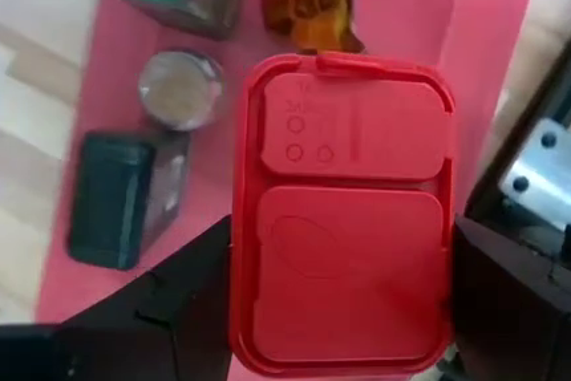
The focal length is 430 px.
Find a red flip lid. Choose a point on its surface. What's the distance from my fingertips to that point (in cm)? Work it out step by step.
Where the fingertips would meet: at (347, 237), depth ≈ 10.9 cm
Red flip lid: at (343, 217), depth ≈ 8.5 cm
Forward = object depth - fingertip depth = 8.5 - 10.9 = -2.4 cm
Right of the fingertips ≈ -0.3 cm
Down from the fingertips ≈ -0.8 cm
Total distance = √(forward² + right² + down²) = √((-2.4)² + (-0.3)² + (-0.8)²) = 2.5 cm
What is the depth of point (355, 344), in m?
0.085
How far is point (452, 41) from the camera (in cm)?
26.0
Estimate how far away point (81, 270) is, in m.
0.261
